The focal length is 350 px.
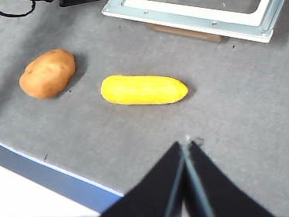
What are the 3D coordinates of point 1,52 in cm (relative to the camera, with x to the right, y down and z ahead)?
(-27.3, -11.0, 71.7)

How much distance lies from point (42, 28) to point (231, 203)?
68.0 centimetres

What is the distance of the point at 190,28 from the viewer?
51.7 cm

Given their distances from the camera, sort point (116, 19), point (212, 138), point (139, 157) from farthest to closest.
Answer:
point (116, 19) → point (139, 157) → point (212, 138)

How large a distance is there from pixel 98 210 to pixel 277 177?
0.798 feet

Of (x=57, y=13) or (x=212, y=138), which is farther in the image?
(x=57, y=13)

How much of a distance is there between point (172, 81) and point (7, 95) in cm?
32.2

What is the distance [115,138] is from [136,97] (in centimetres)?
6.9

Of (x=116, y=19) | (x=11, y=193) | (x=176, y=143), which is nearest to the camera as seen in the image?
(x=176, y=143)

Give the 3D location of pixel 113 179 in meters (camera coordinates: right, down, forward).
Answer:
(-0.042, 0.098, 0.511)

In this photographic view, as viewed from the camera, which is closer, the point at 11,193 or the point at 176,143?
the point at 176,143

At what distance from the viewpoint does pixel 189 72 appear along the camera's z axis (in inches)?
21.04

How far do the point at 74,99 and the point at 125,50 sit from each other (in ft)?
0.381

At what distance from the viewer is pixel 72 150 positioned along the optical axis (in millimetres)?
558

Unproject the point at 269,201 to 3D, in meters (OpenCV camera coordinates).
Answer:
(0.148, 0.110, 0.415)

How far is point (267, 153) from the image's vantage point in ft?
1.434

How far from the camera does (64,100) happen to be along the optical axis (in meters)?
0.606

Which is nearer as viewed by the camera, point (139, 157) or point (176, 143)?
point (176, 143)

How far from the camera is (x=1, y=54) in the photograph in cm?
71.4

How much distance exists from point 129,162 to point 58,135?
0.443 ft

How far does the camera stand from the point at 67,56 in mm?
598

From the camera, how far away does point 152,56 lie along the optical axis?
57.5 centimetres

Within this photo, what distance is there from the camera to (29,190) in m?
0.558
